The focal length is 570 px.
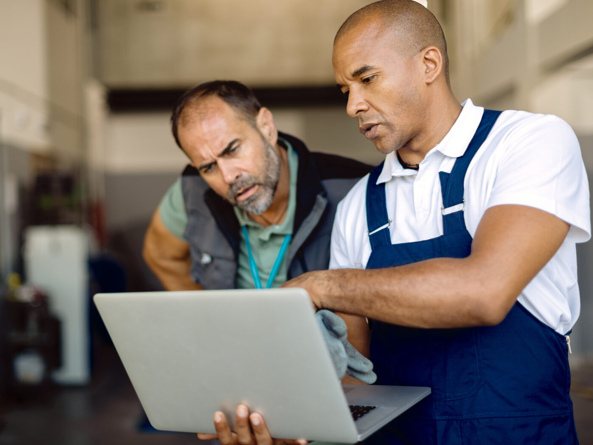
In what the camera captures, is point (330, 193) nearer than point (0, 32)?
Yes

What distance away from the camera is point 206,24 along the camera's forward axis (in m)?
7.90

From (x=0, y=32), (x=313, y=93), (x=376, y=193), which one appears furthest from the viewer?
(x=313, y=93)

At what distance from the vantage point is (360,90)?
124 centimetres

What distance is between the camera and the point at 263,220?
6.20 feet

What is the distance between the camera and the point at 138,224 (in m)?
8.79

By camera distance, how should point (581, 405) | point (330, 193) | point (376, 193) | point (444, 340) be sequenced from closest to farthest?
point (444, 340) < point (376, 193) < point (330, 193) < point (581, 405)

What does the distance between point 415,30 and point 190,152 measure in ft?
2.59

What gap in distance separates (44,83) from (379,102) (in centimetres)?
579

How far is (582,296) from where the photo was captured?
5.06 m

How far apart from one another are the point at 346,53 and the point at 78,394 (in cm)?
421

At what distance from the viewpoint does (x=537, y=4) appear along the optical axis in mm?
5285

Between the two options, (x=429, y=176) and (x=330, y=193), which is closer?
(x=429, y=176)

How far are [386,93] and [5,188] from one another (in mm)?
4769

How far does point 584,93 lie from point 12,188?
5.17 metres

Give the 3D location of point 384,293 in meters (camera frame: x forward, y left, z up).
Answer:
(0.96, -0.15, -0.12)

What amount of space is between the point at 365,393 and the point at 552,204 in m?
0.49

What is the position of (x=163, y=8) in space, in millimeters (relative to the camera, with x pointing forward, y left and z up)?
(7925, 1839, 2959)

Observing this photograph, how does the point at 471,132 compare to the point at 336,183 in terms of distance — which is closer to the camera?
the point at 471,132

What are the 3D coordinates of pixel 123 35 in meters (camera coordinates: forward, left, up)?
(7.98, 2.41, 2.60)

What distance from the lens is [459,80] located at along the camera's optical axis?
765 centimetres

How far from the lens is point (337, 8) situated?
7.71 meters

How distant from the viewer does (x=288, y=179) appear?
6.30ft
